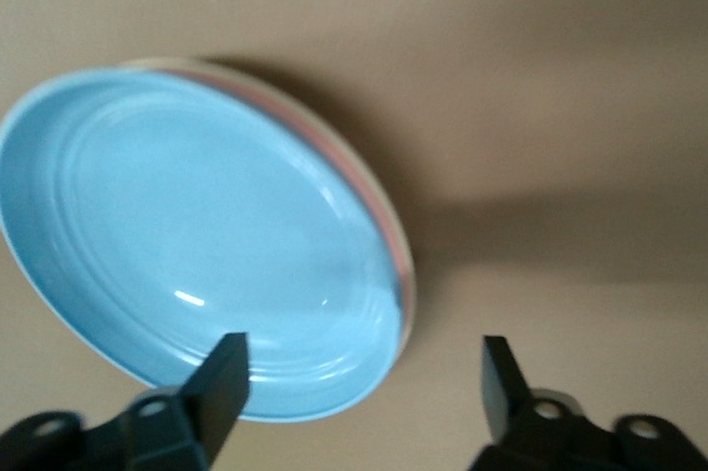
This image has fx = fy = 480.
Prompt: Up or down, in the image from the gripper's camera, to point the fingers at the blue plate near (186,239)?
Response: up

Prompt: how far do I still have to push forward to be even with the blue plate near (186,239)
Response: about 88 mm

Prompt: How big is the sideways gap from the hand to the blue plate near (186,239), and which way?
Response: 100 mm to the left

